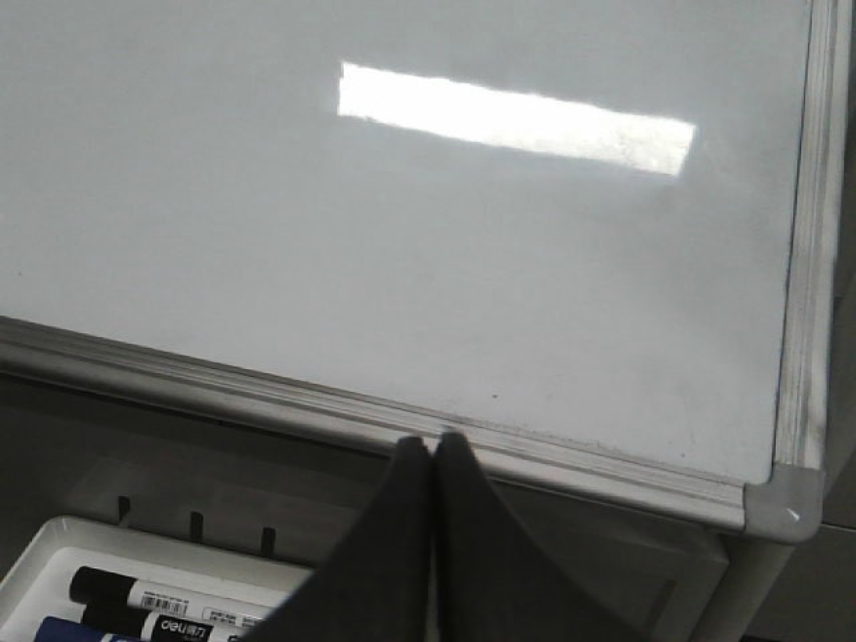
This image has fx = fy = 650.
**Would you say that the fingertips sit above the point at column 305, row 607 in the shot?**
Yes.

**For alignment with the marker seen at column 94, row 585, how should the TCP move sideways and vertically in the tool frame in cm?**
18.1 centimeters to the left and 19.5 centimeters down, then it's aligned.

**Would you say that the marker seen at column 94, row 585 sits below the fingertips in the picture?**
Yes.

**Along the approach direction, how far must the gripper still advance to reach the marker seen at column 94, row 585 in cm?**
It's 18.5 centimeters.

